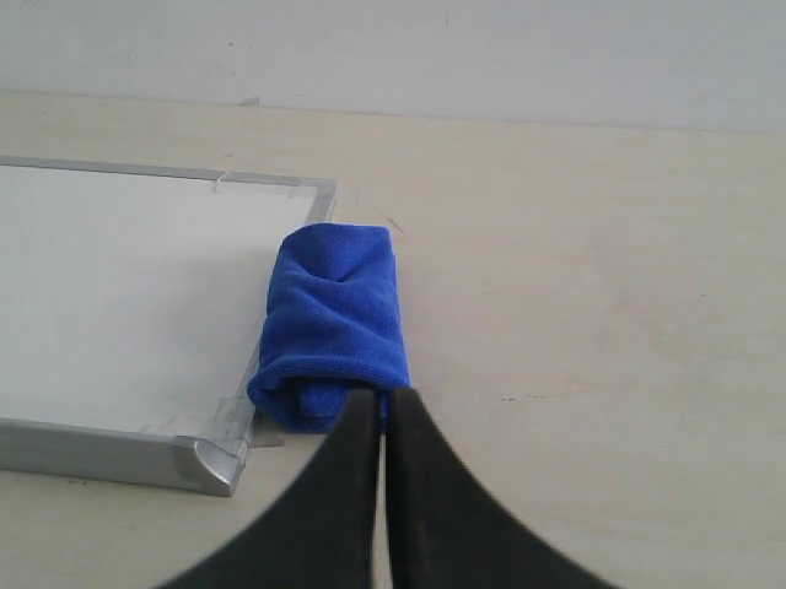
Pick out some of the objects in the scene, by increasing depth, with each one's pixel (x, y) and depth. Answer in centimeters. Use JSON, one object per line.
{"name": "blue cloth", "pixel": [332, 325], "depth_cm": 30.7}
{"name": "white metal-framed board", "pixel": [133, 297], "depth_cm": 40.7}

